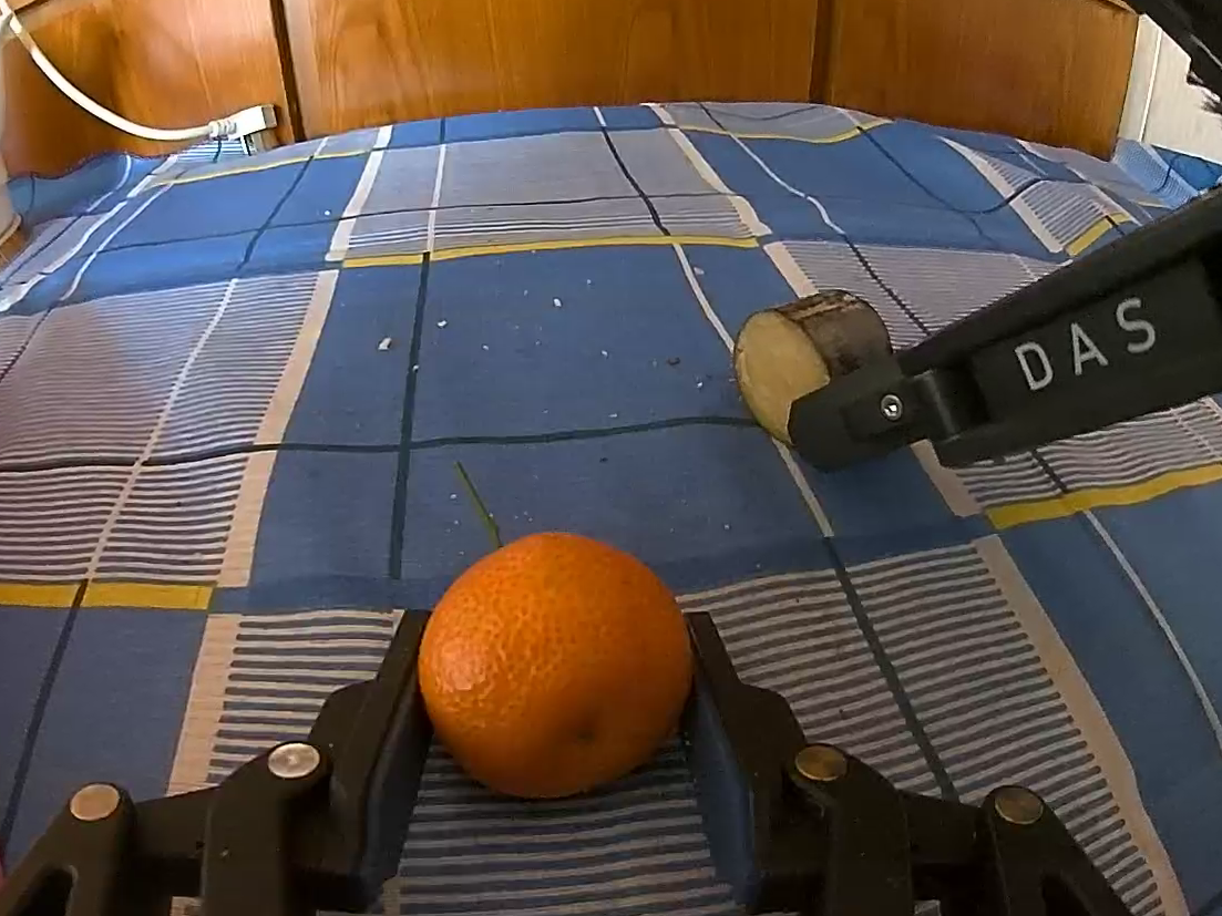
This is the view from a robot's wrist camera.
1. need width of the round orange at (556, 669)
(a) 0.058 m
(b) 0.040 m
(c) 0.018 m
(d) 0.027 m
(b) 0.040 m
